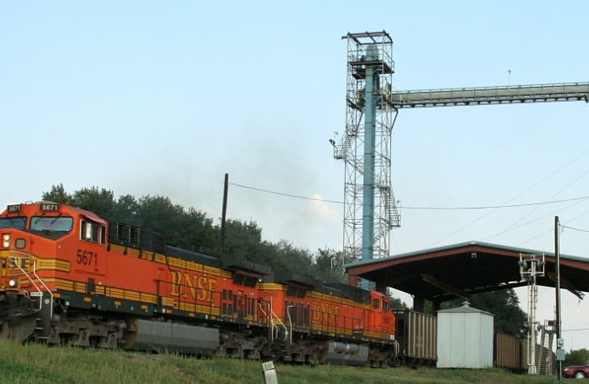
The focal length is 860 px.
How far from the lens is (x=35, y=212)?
80.0 feet

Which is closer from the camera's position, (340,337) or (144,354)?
(144,354)

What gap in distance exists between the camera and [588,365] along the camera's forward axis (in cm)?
5039

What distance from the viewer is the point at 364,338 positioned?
42.9 meters

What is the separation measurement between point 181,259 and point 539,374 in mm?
31201

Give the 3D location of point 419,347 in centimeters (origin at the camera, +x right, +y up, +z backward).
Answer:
(737, -917, -5026)

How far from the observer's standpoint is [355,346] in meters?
41.6

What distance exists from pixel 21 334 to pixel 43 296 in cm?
111

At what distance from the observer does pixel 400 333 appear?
49.0 metres

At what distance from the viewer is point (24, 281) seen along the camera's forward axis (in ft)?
75.4

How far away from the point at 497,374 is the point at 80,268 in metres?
27.2

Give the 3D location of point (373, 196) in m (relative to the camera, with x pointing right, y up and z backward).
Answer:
(5.34, -0.33, -58.10)

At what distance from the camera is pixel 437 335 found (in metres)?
53.8

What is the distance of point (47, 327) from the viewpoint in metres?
22.2

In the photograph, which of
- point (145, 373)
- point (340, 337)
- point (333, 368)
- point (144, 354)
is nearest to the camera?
point (145, 373)

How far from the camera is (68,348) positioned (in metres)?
20.0

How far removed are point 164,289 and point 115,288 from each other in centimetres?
266

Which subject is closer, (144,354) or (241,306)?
(144,354)

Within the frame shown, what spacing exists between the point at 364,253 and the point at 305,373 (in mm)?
31032

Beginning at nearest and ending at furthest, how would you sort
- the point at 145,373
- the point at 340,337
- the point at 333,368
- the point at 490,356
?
the point at 145,373 → the point at 333,368 → the point at 340,337 → the point at 490,356

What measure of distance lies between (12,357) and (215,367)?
7294mm

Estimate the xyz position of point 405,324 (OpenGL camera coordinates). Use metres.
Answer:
(6.38, -7.64, -49.06)

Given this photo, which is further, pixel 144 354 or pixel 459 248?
pixel 459 248
